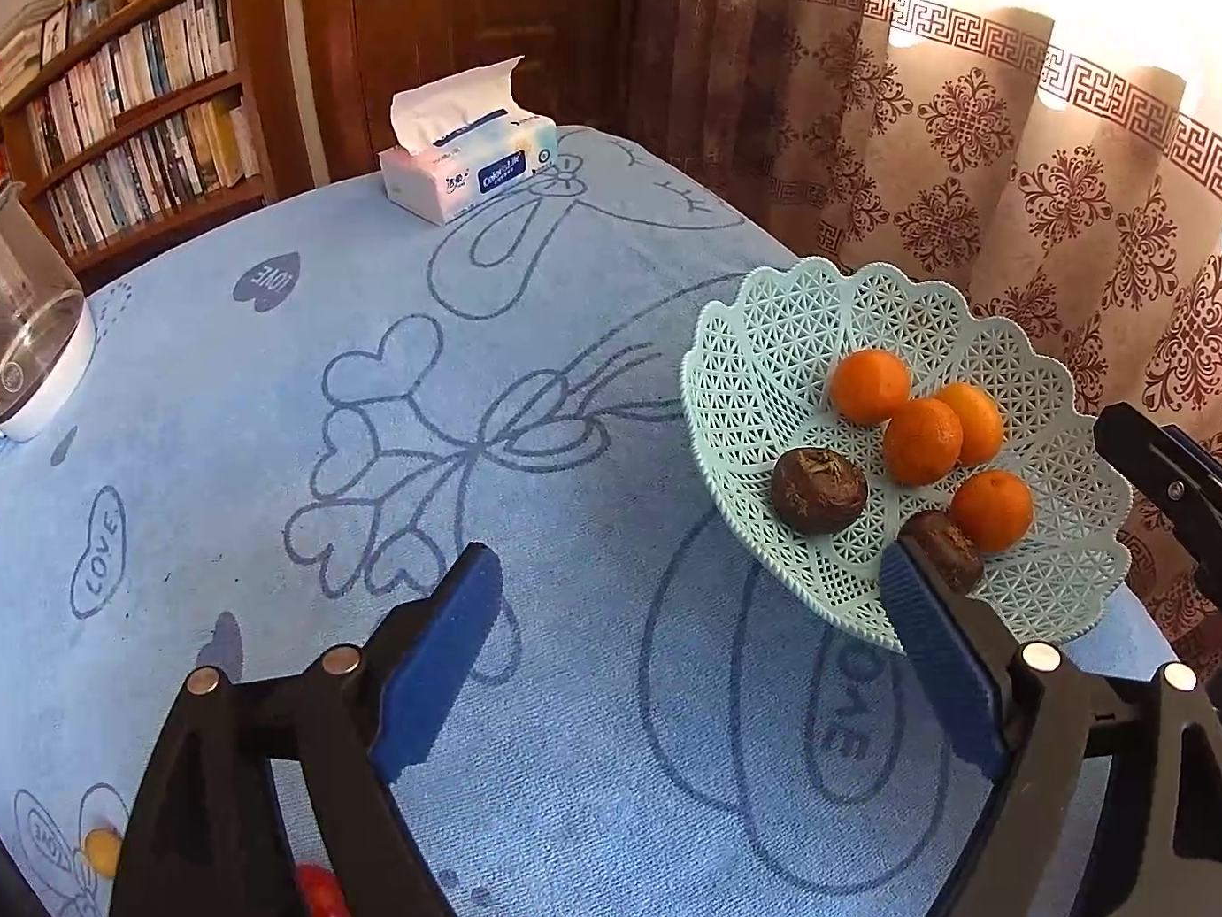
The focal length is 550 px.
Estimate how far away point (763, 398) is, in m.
0.260
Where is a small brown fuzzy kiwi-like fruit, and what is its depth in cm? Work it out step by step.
Location: (816, 487)
Edges: (818, 447), (818, 534)
Apparent size = 534 − 447 = 87 px
Real size ≈ 3.6 cm
Depth = focal length × real size ÷ apparent size = 550 × 3.6 ÷ 87 = 22.8 cm
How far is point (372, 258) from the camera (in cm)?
33.3
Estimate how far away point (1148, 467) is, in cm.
11.8
